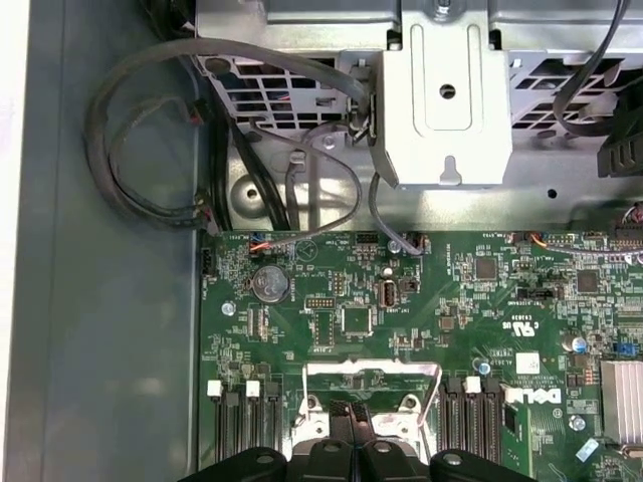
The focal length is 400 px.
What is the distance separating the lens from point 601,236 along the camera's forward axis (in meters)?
0.23

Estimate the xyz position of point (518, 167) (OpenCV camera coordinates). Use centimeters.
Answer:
(12.2, -4.9, 24.4)

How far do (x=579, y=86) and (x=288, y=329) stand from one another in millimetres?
179

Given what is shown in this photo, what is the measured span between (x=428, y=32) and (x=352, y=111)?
0.04 m

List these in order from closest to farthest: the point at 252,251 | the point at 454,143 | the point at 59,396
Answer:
the point at 59,396 < the point at 454,143 < the point at 252,251

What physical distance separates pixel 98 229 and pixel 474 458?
5.16 inches

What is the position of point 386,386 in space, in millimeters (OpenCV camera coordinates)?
(36, 78, 221)

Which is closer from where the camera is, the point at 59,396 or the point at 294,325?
the point at 59,396

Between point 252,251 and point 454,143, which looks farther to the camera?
point 252,251

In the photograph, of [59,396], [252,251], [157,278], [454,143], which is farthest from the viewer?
[252,251]

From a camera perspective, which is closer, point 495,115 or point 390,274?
point 495,115

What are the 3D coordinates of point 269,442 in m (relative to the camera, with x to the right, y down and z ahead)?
(-0.029, 0.108, 0.217)

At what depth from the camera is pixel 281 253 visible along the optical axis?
228 millimetres

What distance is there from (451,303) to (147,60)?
0.19 meters

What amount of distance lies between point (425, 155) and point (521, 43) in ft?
0.20

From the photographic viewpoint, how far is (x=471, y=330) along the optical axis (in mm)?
223

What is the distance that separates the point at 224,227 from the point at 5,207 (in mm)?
154

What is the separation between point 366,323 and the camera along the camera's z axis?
22.4 centimetres

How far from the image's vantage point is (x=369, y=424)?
0.419 feet

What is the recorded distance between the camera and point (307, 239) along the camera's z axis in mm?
229

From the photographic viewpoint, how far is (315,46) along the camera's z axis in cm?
15.5

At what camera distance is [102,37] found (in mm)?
132

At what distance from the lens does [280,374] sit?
0.22m
